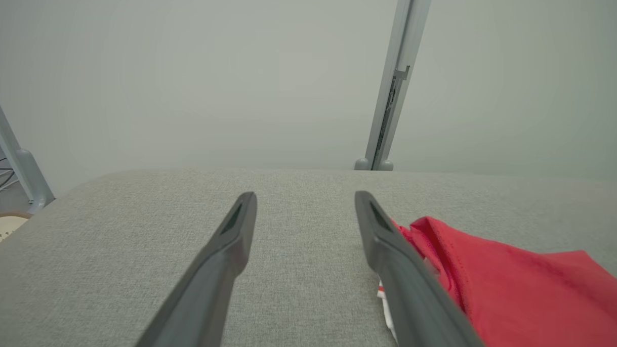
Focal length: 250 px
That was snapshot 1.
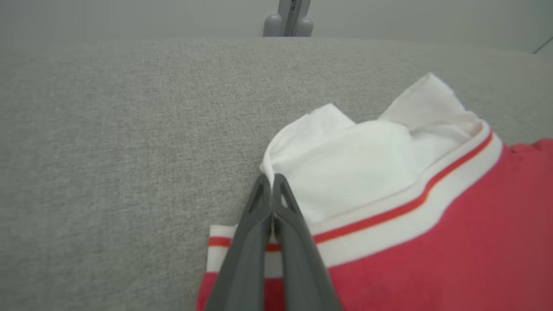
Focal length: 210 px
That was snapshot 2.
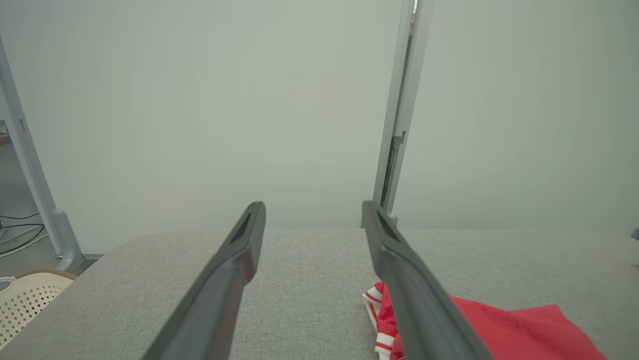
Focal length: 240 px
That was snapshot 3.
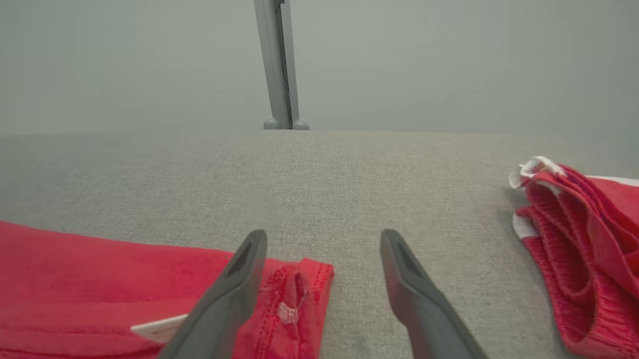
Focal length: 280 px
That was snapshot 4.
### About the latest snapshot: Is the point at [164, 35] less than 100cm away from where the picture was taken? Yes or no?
yes

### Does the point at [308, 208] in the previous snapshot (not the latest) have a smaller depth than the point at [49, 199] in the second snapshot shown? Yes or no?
no

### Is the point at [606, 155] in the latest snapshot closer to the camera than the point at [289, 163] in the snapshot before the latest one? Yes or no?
yes

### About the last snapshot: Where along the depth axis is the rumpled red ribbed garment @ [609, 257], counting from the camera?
12.7cm

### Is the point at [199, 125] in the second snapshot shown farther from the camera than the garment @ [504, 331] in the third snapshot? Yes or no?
no

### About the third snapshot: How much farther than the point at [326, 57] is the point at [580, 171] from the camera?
14.5cm

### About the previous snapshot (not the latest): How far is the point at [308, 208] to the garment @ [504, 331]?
60.8cm

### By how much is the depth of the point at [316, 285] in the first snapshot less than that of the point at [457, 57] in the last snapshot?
36.5cm

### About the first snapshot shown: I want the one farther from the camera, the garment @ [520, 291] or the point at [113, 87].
the point at [113, 87]

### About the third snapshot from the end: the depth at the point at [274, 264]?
8.4cm

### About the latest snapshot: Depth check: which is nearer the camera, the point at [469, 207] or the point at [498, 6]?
the point at [469, 207]

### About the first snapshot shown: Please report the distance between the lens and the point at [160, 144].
69.2cm

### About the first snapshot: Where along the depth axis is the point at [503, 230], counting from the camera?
28.3cm

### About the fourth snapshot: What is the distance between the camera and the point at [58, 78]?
69.5cm

